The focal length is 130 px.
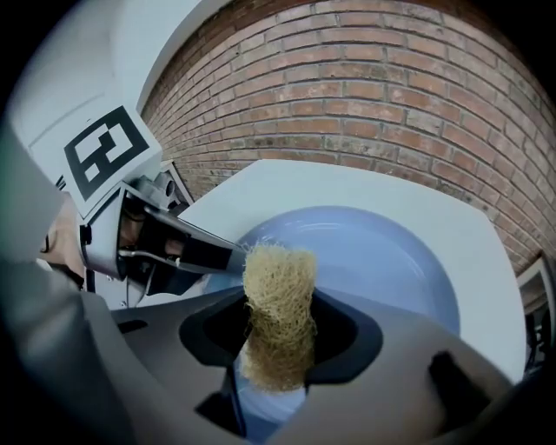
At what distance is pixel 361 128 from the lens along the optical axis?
1.033ft

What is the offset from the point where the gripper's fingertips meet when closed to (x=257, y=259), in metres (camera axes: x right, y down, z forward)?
(-0.007, -0.029, -0.024)

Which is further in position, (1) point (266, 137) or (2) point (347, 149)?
(1) point (266, 137)

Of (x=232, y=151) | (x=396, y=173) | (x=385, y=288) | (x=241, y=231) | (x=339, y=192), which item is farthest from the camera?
(x=232, y=151)

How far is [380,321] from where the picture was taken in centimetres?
9.5

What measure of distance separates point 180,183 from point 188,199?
8.67 inches

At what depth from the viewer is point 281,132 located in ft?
1.511

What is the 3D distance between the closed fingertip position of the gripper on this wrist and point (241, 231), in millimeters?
134

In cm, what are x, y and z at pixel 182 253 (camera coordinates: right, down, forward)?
(-7.0, 2.2, 8.0)

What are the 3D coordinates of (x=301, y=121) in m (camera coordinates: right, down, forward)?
(0.079, -0.362, 0.395)

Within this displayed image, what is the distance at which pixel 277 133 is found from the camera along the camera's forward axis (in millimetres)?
471

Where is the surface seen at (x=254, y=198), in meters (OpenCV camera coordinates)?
(-0.055, -0.053, 0.283)

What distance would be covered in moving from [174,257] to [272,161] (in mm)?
435

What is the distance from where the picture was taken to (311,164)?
379 mm

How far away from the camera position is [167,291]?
0.107m

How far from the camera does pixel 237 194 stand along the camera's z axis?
0.303 meters

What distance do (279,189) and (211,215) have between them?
160mm

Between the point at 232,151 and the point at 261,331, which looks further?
the point at 232,151

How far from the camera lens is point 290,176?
0.336 metres

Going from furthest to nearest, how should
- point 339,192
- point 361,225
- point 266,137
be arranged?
point 266,137, point 339,192, point 361,225

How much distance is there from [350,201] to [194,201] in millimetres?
1764

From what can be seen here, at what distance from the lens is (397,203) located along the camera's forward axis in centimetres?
22.0

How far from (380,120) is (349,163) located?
17.7 cm

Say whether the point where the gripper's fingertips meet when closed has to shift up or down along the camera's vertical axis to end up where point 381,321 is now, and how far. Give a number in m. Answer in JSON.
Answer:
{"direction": "down", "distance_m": 0.048}

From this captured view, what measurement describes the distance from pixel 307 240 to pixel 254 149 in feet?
1.891

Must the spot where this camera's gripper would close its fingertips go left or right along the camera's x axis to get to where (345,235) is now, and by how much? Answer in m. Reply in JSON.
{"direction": "right", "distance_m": 0.094}

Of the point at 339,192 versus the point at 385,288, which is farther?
the point at 339,192
